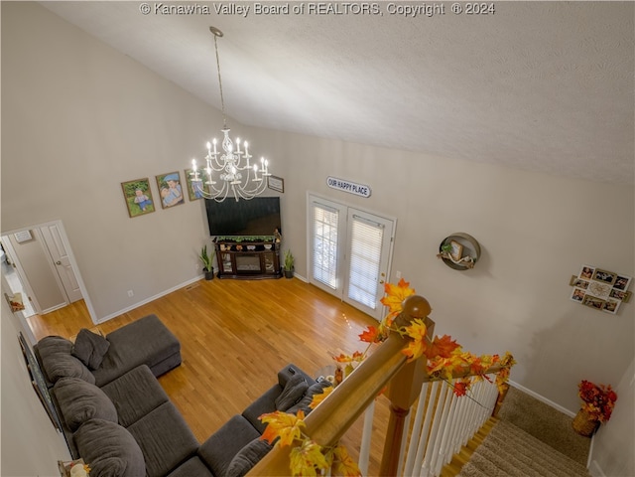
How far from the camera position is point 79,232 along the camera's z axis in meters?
4.80

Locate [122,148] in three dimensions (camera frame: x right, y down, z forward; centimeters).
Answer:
(-287, -132, 485)

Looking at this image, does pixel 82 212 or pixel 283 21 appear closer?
pixel 283 21

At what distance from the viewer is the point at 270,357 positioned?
4777 mm

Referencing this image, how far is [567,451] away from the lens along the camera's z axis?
3461mm

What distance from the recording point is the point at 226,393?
13.9 ft

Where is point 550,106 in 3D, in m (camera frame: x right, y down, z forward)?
(1.51, -0.85, 2.13)

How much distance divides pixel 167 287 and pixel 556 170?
6.08 metres

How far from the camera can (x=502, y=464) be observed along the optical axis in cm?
224

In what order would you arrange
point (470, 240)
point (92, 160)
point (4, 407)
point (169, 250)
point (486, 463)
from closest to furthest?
1. point (4, 407)
2. point (486, 463)
3. point (470, 240)
4. point (92, 160)
5. point (169, 250)

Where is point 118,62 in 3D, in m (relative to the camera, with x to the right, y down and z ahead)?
(-2.71, -2.40, 4.49)

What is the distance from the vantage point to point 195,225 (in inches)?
242

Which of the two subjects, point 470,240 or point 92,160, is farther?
point 92,160

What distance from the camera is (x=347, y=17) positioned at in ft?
6.22

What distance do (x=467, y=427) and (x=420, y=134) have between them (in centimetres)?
271

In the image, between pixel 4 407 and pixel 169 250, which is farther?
pixel 169 250

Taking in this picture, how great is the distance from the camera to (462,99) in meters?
2.43

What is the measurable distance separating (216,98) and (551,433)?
615 cm

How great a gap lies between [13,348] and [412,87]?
319cm

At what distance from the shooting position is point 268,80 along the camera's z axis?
3.57 metres

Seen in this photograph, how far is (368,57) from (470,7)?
0.82 m

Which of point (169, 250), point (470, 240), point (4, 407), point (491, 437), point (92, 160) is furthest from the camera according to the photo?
point (169, 250)

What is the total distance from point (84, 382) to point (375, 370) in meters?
3.83
